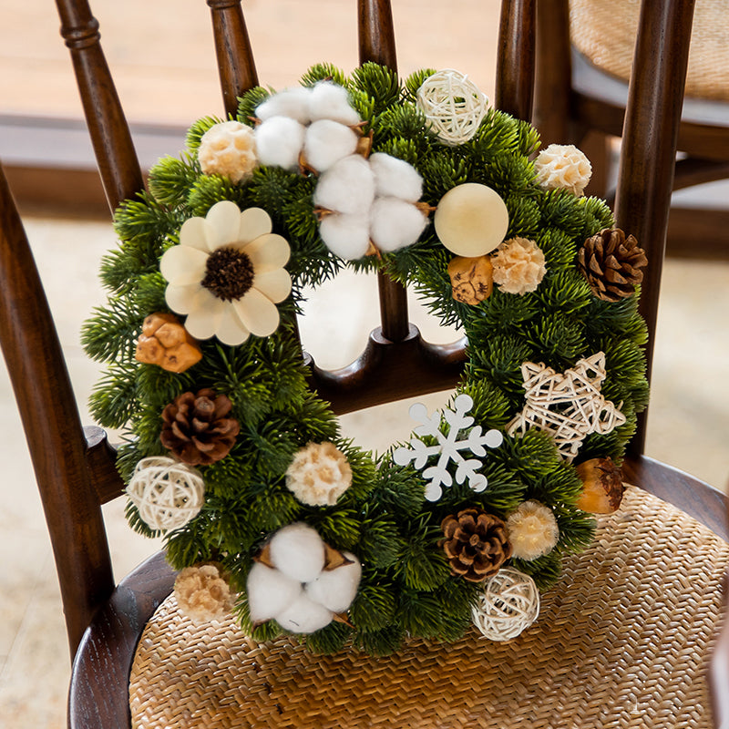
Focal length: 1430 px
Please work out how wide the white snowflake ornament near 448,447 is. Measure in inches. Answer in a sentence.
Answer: That'd be about 2.3in.
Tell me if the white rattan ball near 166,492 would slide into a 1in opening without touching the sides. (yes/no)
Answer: no
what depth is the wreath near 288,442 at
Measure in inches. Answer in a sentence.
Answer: Its depth is about 29.5in.
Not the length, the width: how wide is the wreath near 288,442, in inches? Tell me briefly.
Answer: Somewhere near 12.4in.
